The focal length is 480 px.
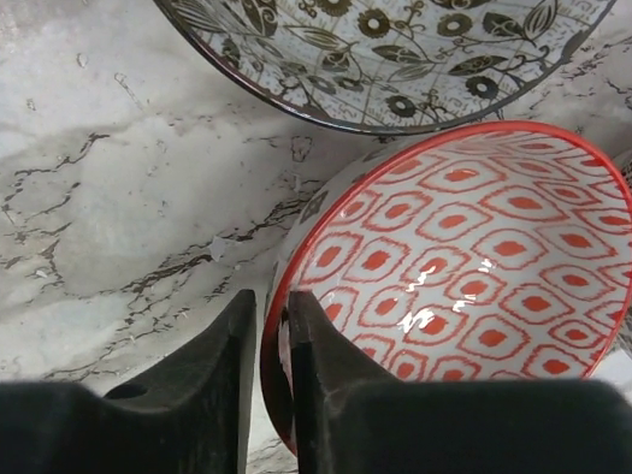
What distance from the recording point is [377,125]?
0.325ft

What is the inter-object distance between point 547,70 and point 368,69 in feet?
0.131

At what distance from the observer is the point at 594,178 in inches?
5.08

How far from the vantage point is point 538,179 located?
0.471 ft

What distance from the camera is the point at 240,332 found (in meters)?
0.106

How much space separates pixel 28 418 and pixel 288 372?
100mm

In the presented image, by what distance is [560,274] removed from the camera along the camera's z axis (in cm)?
16.2

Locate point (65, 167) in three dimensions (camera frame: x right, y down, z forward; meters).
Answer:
(-0.073, -0.020, 0.134)

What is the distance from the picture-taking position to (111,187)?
0.461ft

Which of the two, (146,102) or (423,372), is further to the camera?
(423,372)

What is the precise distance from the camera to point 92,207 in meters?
0.141

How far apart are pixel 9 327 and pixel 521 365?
17.4 cm

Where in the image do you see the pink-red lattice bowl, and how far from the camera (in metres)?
(473,252), 0.175 metres

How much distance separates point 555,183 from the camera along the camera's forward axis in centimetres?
14.0

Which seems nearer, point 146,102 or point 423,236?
point 146,102

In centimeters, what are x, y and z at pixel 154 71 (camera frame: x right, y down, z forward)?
(-4.6, -4.7, 13.2)

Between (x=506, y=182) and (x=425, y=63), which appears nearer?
(x=425, y=63)

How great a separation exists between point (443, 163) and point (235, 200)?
0.067m
